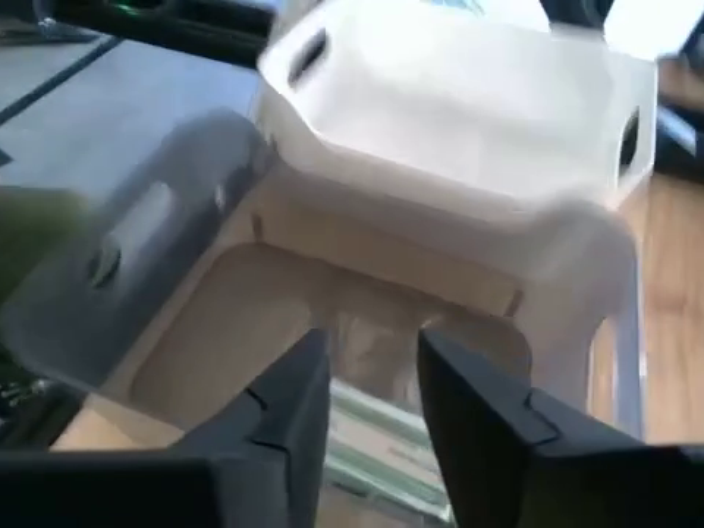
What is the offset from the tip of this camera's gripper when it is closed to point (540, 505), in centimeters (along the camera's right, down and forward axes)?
(1.6, 1.0, -5.3)

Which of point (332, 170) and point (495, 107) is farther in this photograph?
point (495, 107)

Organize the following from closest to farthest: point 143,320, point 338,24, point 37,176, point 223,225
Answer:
point 143,320 → point 223,225 → point 338,24 → point 37,176

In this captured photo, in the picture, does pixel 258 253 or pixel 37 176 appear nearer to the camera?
pixel 258 253

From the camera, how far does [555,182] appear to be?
29.9cm

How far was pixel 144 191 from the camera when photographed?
0.650 ft

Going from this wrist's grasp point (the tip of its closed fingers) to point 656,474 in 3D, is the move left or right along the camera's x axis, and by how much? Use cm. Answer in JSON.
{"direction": "right", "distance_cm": 1.9}

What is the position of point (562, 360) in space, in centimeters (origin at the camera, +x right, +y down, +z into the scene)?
(9.5, 4.3, 21.8)

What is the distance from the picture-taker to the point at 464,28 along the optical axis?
30.7 cm

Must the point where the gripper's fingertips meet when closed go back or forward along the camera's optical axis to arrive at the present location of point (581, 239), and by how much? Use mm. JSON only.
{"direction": "forward", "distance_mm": 98}

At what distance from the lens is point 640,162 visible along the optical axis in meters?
0.221

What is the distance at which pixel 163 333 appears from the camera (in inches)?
9.29

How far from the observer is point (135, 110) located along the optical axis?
1779mm

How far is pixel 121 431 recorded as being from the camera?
207 mm

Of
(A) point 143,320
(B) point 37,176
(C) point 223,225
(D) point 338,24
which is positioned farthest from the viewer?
(B) point 37,176

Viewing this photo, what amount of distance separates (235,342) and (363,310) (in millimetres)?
68

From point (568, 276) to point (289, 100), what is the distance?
0.159 meters

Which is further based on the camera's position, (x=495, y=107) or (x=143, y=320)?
(x=495, y=107)

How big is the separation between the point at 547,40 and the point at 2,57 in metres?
2.458

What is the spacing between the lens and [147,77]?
1932 millimetres

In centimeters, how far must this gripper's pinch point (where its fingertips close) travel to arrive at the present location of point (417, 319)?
14.3

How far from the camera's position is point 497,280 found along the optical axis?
0.248 metres

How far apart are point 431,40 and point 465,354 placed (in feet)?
0.927

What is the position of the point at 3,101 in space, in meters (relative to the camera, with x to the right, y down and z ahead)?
(-1.352, -0.629, 1.773)

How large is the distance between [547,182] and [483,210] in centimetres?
10.1

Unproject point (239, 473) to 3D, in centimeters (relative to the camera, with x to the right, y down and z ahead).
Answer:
(-0.9, 1.7, 3.7)

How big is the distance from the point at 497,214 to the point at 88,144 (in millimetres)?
1779
